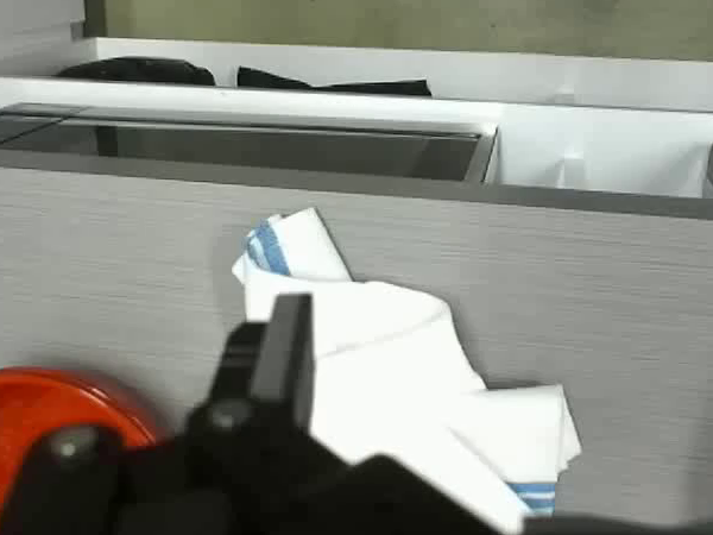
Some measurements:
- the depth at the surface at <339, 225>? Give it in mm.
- 472 millimetres
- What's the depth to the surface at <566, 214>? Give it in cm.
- 44.4 centimetres
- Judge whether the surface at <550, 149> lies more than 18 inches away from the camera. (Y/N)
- Y
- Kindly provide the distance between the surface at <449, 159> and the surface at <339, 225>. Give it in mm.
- 288 millimetres
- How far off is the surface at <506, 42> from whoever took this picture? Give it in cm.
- 132.4 centimetres
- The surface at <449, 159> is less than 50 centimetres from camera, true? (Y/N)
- N
